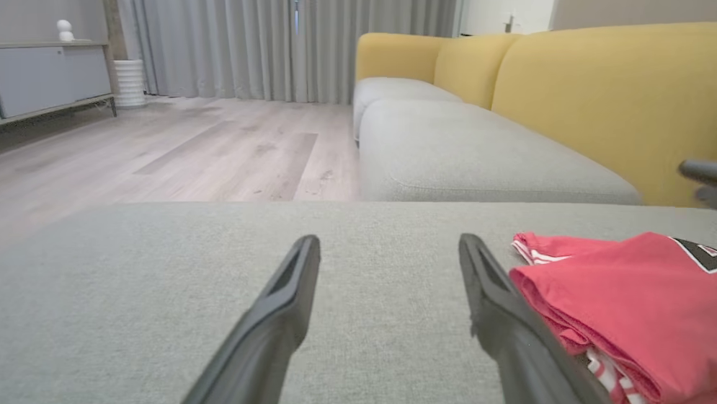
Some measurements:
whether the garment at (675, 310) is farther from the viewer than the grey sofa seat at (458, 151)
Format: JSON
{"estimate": false}
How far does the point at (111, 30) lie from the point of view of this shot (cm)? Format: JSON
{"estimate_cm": 279.0}
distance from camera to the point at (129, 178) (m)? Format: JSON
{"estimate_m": 1.524}
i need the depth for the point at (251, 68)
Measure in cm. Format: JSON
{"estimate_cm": 352.7}
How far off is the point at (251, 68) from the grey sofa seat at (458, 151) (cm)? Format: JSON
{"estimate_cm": 326.9}
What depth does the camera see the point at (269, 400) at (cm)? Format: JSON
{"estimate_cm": 6.5}
